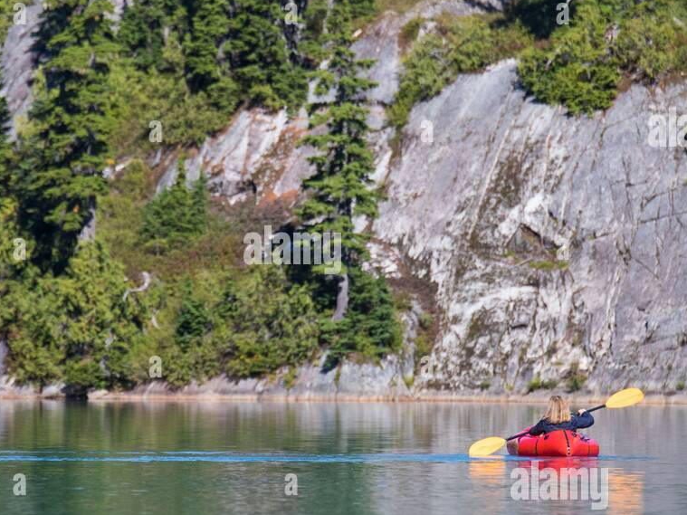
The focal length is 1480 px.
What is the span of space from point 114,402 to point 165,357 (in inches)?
134

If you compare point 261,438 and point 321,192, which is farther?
point 321,192

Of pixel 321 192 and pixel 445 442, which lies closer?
pixel 445 442

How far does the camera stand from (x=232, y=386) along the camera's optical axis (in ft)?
244

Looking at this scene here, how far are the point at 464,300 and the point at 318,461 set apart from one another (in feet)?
114

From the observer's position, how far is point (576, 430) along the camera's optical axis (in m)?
42.8

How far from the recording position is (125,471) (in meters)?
38.7

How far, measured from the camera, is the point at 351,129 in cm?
7511

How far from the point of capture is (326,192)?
244ft

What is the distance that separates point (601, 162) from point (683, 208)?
5.06 meters

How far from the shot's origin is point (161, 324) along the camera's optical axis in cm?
7566

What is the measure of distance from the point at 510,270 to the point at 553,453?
34.3 meters

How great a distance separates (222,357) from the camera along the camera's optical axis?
74.3 m

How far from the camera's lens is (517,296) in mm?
74256

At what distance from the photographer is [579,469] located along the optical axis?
40.3 meters

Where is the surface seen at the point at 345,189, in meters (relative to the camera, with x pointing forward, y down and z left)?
(74.02, -3.38, -0.09)

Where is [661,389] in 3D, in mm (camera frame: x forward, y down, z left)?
(70685, 6276, -15066)

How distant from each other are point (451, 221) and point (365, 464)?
1542 inches

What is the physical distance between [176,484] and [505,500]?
816cm

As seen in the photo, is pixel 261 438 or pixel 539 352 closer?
pixel 261 438

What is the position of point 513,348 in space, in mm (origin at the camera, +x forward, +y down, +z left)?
(72934, 4492, -8348)
